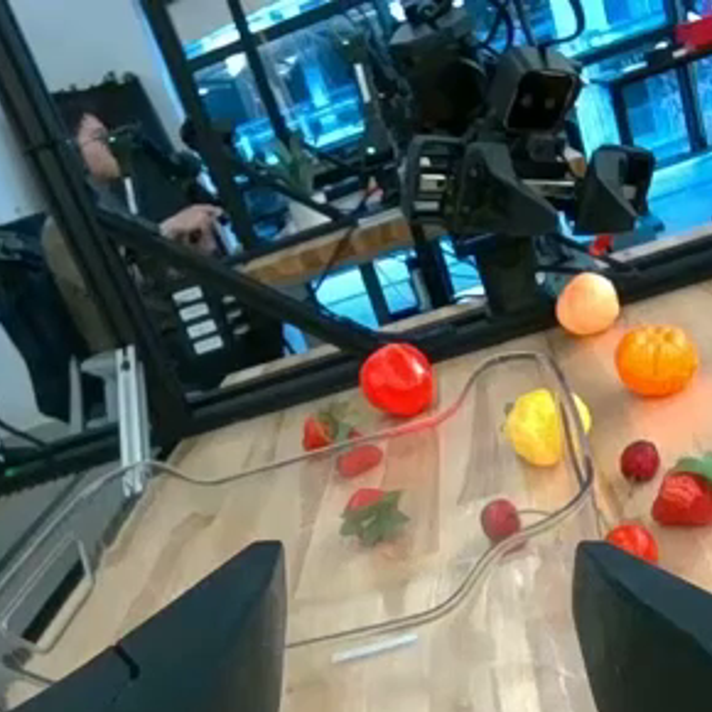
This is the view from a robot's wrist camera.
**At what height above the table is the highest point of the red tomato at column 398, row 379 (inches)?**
1.7

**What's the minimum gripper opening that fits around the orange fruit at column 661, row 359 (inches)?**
2.0

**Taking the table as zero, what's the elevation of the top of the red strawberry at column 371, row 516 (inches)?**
0.7

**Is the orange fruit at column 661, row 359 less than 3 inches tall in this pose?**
Yes

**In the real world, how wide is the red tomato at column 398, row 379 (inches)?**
2.4

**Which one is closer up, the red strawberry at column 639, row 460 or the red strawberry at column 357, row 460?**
red strawberry at column 639, row 460

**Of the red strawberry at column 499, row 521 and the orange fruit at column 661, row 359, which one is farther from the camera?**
orange fruit

